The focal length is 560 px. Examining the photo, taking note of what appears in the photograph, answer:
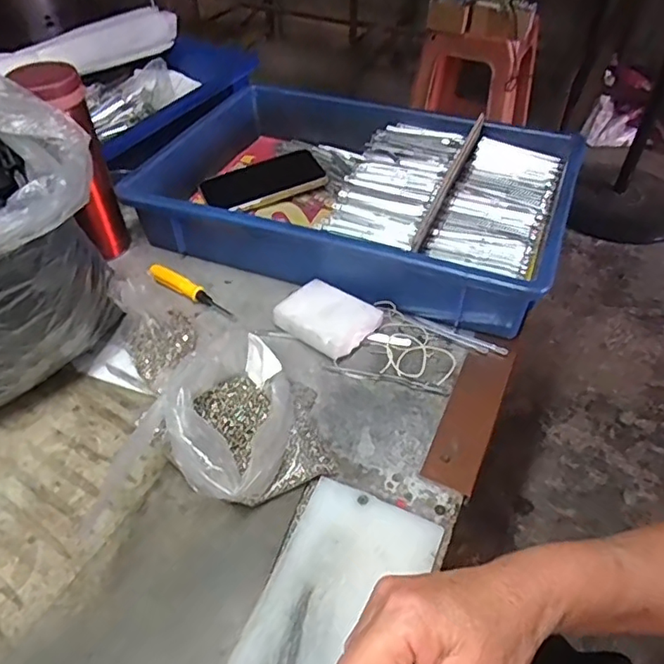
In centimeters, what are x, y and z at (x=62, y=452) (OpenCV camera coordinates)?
(-20.8, 9.3, 43.0)

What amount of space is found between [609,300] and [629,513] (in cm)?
57.3

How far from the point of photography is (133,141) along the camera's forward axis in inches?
27.74

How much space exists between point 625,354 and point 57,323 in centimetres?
123.2

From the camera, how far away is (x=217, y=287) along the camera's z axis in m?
0.561

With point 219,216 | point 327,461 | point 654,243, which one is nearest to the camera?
point 327,461

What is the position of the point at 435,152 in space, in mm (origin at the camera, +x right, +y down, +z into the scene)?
(117, -202, 628)

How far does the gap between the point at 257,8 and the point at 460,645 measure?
8.680 ft

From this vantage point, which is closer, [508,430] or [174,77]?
[174,77]

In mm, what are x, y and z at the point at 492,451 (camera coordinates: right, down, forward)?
(327, 244, 1140)

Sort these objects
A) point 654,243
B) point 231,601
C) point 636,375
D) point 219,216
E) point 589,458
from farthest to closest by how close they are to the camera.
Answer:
point 654,243 → point 636,375 → point 589,458 → point 219,216 → point 231,601

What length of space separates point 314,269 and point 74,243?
21.0cm

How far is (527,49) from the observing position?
150.2cm

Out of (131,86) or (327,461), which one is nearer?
(327,461)

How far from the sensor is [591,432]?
1.154 m

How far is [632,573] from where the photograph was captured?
27.8 centimetres

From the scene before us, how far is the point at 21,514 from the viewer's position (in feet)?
1.298

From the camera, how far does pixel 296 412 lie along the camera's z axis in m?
0.444

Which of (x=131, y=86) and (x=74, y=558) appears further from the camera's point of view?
(x=131, y=86)

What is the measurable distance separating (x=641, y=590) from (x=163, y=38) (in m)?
0.833

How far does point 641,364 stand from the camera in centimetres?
126.4

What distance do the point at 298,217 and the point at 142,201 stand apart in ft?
0.579

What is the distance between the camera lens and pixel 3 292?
35.3cm
